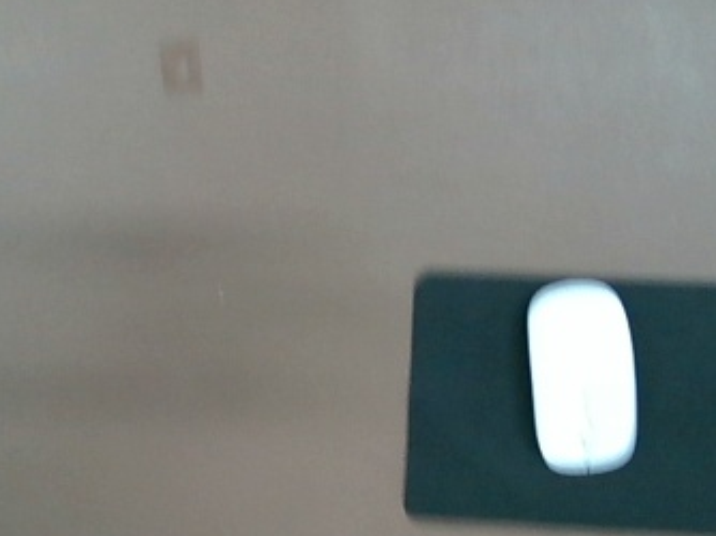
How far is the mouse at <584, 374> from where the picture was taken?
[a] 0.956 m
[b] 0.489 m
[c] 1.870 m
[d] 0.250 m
b
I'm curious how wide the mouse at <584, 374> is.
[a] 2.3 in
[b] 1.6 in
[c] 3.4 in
a
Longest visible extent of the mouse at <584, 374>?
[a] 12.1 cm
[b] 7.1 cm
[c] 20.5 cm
a
